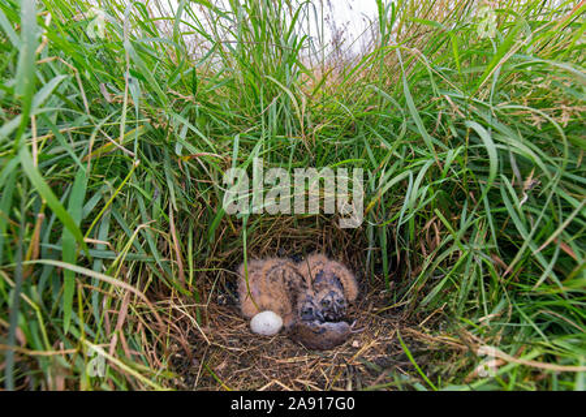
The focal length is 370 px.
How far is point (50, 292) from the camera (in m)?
0.309
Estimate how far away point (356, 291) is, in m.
0.472
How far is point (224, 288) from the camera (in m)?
0.472
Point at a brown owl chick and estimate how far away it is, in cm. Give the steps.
Position in the image: (276, 291)
Endpoints: (238, 274), (322, 318)
Size in the image = √((322 − 238)² + (318 − 274)²) = 95 px
Real size ≈ 12.0 cm
Distance = focal length × real size ÷ size in the image = 370 × 12.0 ÷ 95 = 46.7 cm
